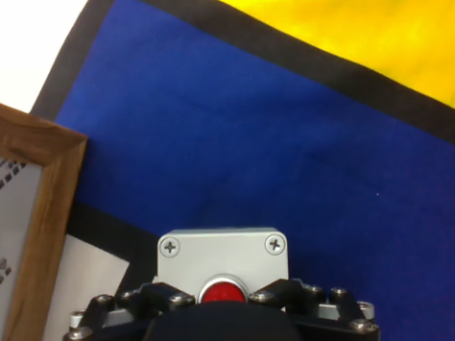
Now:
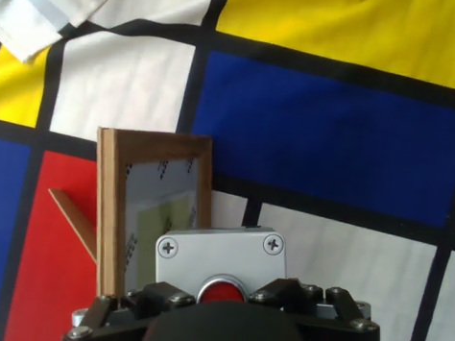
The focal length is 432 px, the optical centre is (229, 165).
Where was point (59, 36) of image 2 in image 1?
out of view
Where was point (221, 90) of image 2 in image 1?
[123, 63]
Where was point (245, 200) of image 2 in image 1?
[123, 263]
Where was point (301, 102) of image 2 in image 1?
[257, 110]
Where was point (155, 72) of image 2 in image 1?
[18, 10]
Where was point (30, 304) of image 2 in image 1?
out of view
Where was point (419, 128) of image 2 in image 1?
[451, 195]
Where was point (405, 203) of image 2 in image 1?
[409, 325]
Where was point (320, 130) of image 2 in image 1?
[280, 164]
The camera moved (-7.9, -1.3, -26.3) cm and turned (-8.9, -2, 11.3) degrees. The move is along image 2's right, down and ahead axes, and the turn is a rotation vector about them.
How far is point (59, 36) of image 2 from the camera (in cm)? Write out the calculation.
In image 1: out of view, so can't triangulate
Estimated depth ≈ 57.3 cm
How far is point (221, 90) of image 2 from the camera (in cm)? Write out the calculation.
In image 1: (123, 63)
Lens distortion: small
Without the rotation = (123, 63) rotated by (8.9, 2, -11.3) degrees = (109, 13)
Disparity in x = 109 − 221 = -112 px
Pixels from centre = 109 − 229 = -120 px
Depth = (focal length × move right − pixels from centre × move ahead) ÷ disparity = (432 × (-7.9) − (-120) × (-26.3)) ÷ (-112) = (-3412.8 − 3156) ÷ (-112) = -6568.8 ÷ (-112) = 58.6 cm
